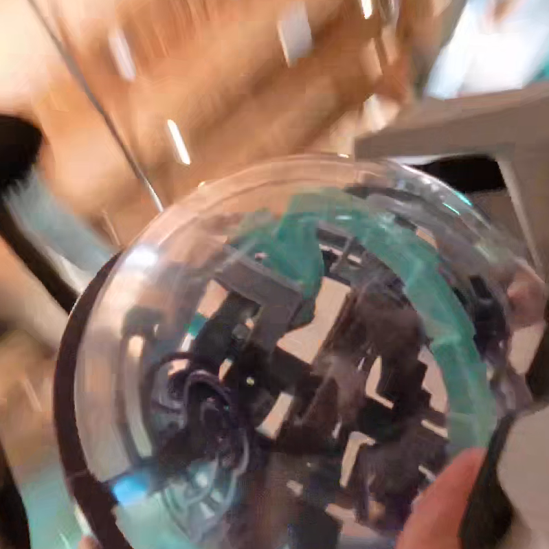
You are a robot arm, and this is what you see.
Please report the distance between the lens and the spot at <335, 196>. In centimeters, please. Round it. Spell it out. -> fifteen centimetres
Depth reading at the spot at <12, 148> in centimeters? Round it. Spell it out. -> one hundred seventeen centimetres
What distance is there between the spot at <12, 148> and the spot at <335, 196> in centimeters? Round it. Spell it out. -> one hundred twenty centimetres
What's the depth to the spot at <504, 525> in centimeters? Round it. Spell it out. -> seven centimetres
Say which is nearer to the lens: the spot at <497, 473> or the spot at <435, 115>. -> the spot at <497, 473>
